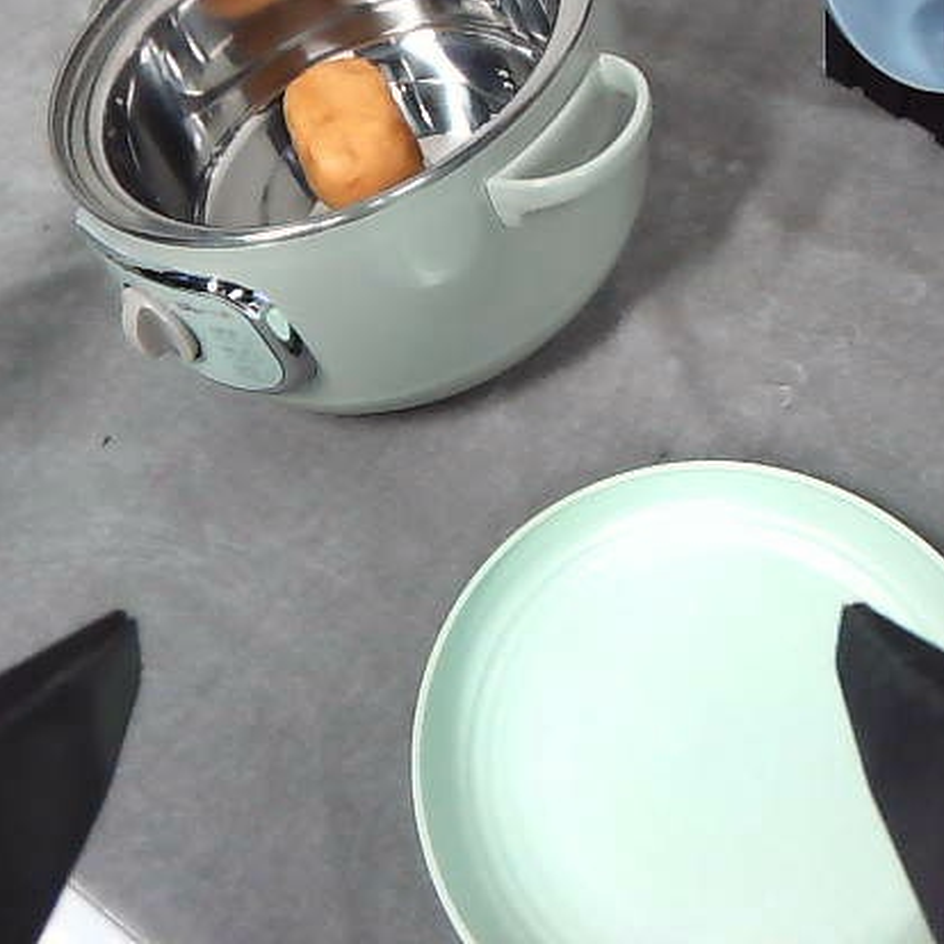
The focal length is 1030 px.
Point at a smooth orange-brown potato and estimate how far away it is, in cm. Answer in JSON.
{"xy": [356, 144], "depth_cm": 44.2}
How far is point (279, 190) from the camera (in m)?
0.515
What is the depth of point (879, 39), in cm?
44.1
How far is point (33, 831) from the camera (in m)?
0.098
